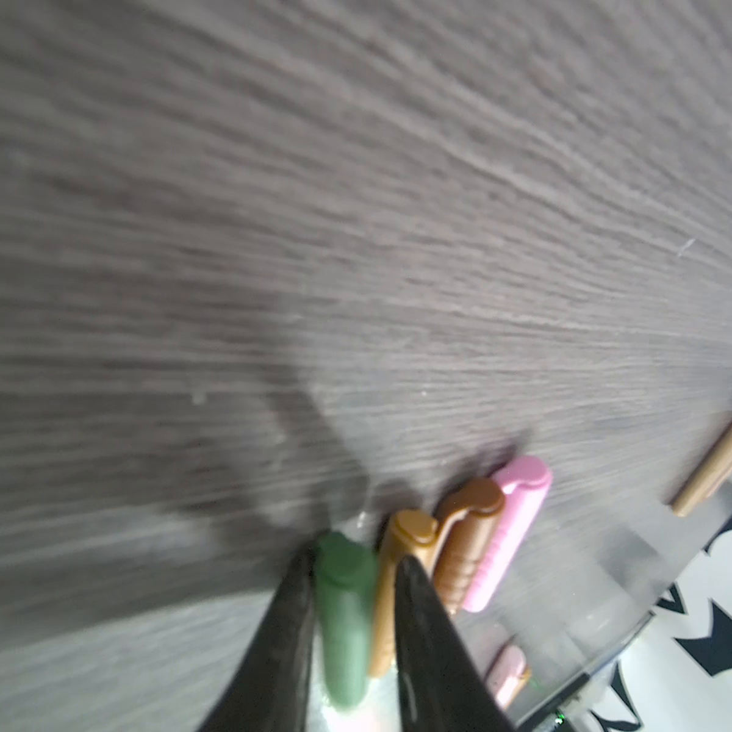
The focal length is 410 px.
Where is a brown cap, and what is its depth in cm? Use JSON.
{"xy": [466, 538], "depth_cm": 11.3}
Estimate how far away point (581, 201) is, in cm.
8.3
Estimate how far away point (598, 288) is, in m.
0.10
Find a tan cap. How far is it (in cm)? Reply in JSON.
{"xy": [410, 535], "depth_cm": 9.7}
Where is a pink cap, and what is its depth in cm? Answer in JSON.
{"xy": [511, 526], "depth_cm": 12.2}
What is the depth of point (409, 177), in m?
0.06
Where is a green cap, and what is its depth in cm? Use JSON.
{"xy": [343, 621], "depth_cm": 9.1}
